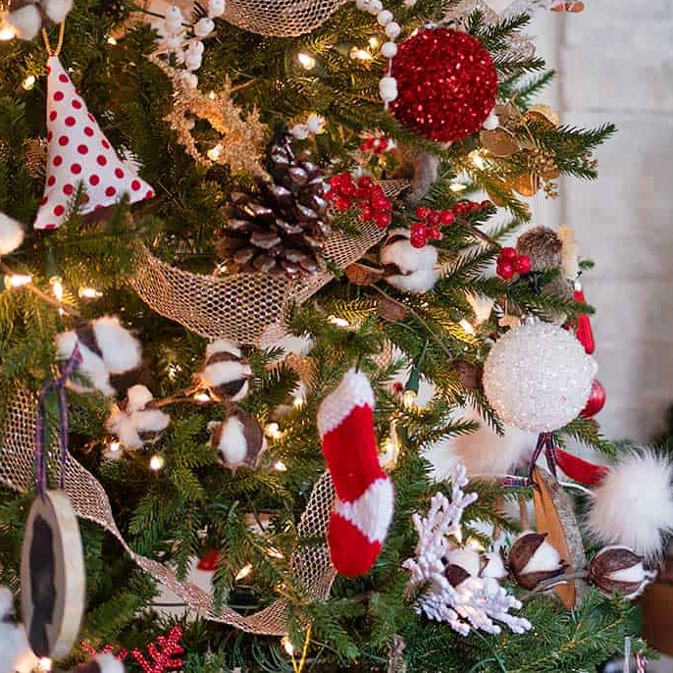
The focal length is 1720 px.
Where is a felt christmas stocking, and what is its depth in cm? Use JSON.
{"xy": [354, 476], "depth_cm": 120.7}
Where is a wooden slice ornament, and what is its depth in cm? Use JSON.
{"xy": [52, 576], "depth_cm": 110.6}
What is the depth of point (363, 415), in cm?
120.7
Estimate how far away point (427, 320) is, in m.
1.37
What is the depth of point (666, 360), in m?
2.40
